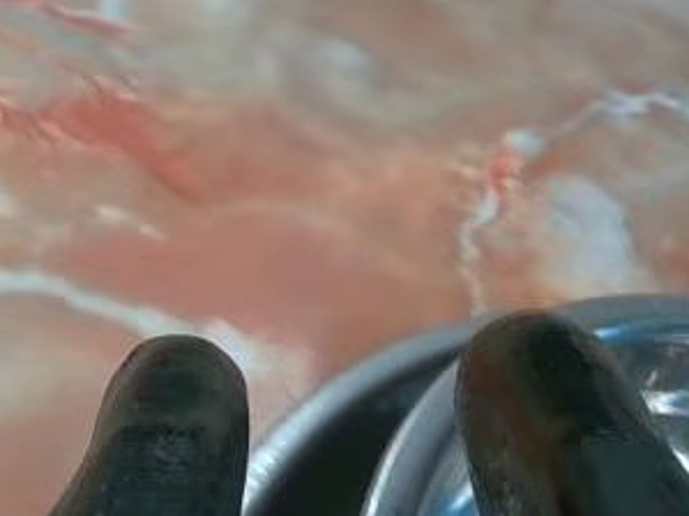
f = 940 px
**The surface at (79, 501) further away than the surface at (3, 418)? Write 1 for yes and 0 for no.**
0

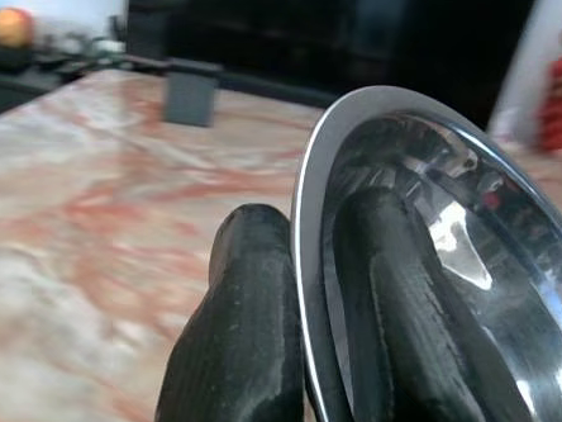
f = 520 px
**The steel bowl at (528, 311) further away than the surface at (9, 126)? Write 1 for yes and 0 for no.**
0

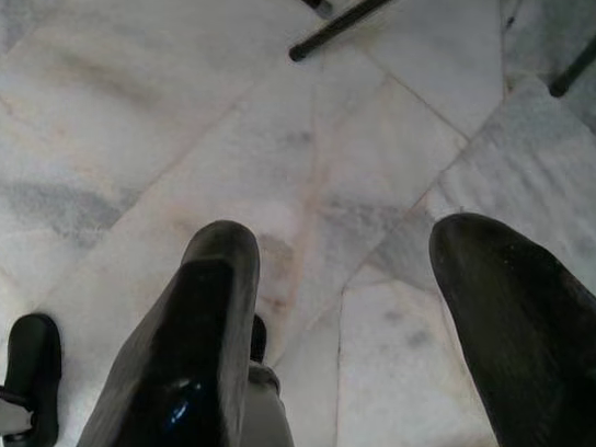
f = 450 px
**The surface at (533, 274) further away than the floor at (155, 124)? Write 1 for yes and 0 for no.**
0

